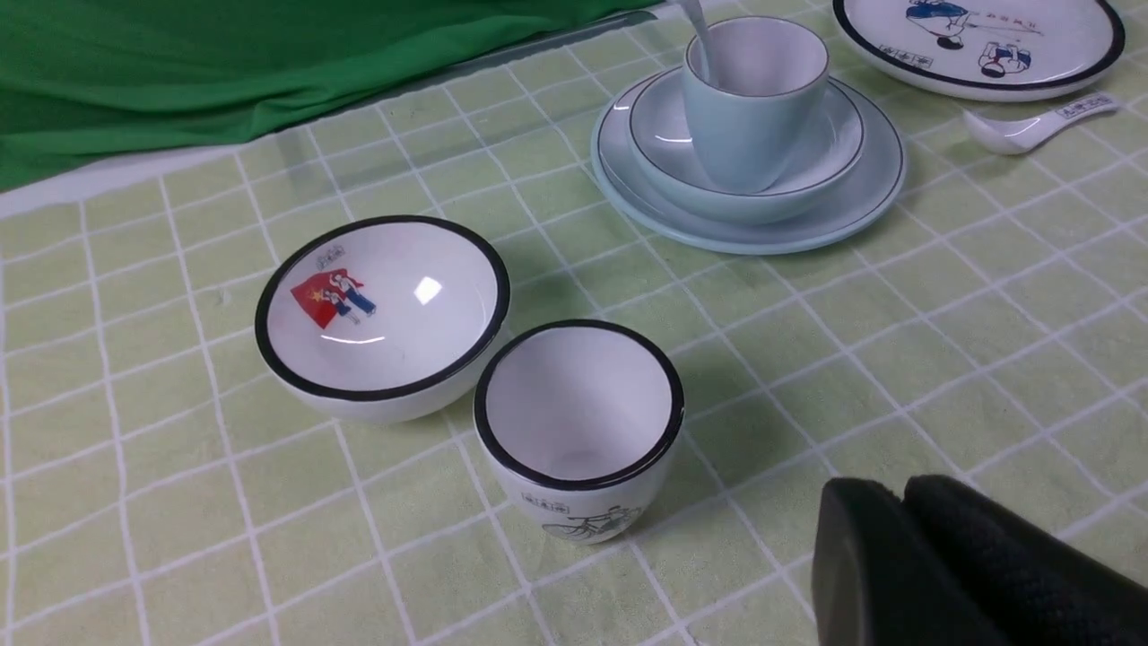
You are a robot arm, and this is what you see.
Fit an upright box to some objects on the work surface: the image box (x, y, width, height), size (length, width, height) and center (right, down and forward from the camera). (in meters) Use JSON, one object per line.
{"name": "white bowl with black rim", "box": [474, 320, 210, 224], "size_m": [0.074, 0.073, 0.075], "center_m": [0.003, 0.052, 0.319]}

